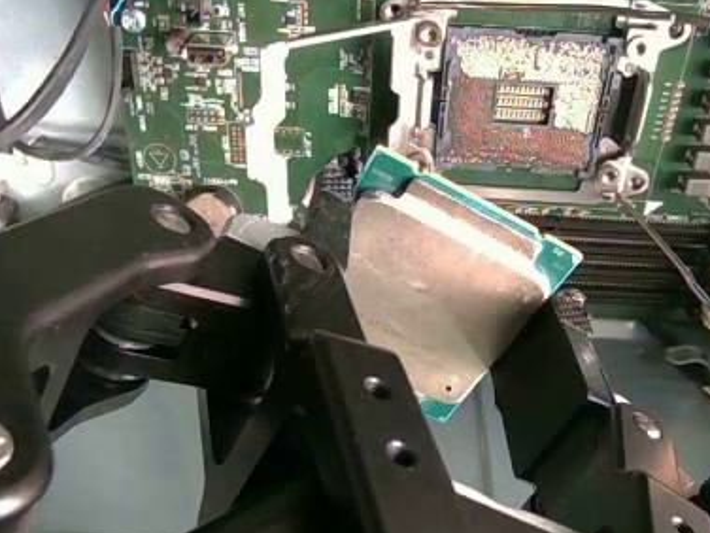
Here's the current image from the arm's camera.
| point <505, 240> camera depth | 0.14 meters |
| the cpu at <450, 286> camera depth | 0.14 meters |
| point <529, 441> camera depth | 0.13 meters |
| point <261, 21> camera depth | 0.26 meters |
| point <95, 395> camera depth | 0.11 meters |
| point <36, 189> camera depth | 0.31 meters |
